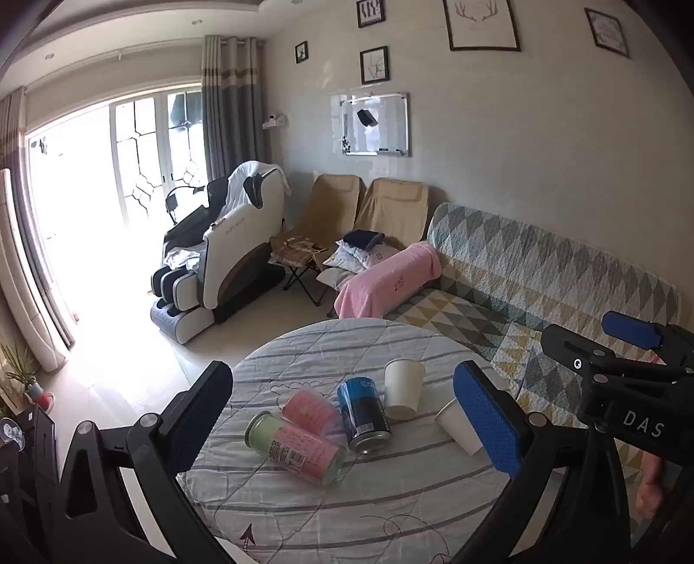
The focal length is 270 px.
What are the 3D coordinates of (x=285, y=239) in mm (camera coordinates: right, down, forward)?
(-448, -372, 2121)

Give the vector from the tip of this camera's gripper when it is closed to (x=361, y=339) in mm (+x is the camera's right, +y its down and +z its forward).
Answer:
(47, 84, 449)

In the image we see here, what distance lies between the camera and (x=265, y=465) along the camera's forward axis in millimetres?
322

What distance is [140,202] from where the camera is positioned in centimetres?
198.8

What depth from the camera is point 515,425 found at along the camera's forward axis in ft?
0.204

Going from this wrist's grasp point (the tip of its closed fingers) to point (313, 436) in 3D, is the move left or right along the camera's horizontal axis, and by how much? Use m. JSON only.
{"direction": "left", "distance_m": 0.037}

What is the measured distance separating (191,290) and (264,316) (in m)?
0.568

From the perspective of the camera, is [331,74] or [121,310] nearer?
[331,74]

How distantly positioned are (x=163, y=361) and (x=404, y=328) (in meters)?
1.653

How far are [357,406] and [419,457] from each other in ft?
0.417

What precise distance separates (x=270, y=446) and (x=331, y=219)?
193.3cm

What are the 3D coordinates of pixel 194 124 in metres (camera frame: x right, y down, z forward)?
(-1.511, -1.670, 2.094)

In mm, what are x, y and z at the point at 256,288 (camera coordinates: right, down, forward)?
(-672, 22, 2064)

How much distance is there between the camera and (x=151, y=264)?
2.256 m

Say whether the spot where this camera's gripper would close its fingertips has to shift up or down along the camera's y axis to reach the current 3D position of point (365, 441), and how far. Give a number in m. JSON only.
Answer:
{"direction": "down", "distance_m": 0.180}

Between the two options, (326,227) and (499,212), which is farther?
(326,227)

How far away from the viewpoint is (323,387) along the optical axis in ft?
1.524

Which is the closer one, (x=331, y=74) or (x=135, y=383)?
(x=135, y=383)

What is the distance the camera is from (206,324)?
172.5 cm

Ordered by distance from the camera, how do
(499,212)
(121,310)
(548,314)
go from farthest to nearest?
(121,310) → (499,212) → (548,314)

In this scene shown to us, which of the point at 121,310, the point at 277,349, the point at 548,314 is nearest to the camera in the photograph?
the point at 277,349

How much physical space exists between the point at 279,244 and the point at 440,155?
4.401 ft

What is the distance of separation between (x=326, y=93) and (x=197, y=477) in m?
2.364

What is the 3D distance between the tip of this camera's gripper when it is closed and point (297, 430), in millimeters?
264

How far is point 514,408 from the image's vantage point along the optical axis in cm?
7.1

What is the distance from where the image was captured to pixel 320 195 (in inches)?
84.28

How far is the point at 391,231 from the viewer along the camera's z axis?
1.716 m
